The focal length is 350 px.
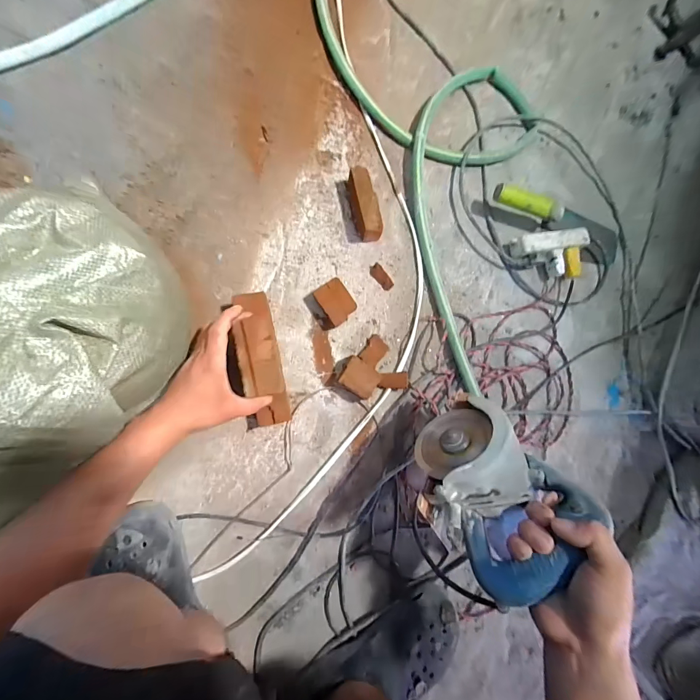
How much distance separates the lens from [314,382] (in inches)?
21.68

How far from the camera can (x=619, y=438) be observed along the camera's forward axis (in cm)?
61.6

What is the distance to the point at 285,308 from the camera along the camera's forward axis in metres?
0.554

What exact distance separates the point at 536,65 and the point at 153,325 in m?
0.785

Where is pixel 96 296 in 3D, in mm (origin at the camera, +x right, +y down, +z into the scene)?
(-245, -52, 341)

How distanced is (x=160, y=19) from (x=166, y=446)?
687mm

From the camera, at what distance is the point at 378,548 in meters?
0.534

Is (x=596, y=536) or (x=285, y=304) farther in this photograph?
(x=285, y=304)

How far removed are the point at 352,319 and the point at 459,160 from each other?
0.323 meters

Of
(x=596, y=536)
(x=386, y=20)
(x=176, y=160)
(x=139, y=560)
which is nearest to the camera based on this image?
(x=596, y=536)

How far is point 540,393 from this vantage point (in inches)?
23.10

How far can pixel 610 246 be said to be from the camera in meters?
0.629

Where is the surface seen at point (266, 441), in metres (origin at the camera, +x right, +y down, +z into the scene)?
(-0.126, 0.139, 0.532)

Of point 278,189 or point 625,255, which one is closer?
point 278,189

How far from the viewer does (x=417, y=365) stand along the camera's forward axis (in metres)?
0.573

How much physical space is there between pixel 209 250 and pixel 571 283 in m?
0.591

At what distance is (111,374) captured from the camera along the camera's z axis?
35.6 cm

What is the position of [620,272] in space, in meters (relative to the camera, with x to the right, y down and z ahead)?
(0.481, -0.139, 0.628)

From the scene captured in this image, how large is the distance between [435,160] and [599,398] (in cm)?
50.4

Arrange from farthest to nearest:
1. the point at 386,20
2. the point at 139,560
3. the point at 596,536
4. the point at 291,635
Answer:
the point at 386,20 → the point at 291,635 → the point at 139,560 → the point at 596,536

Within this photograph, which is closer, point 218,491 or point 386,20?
point 218,491

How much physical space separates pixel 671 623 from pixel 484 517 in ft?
1.827

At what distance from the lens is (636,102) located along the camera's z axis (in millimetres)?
663
